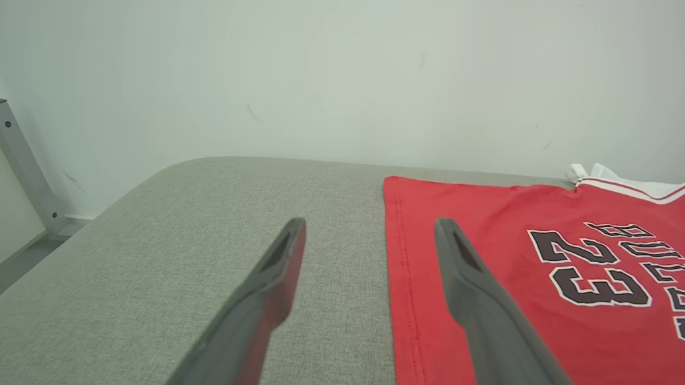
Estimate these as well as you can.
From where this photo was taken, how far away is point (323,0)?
roughly 51 cm
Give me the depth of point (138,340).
roughly 22 cm
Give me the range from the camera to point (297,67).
roughly 57 cm
